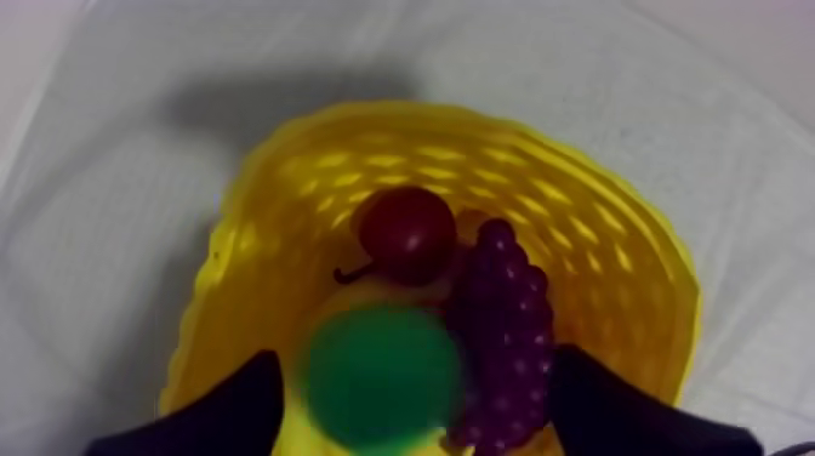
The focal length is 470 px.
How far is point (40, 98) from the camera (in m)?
0.283
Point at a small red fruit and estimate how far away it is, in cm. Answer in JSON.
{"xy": [409, 232], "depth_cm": 23.2}
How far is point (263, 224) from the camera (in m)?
0.195
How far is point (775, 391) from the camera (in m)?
0.265
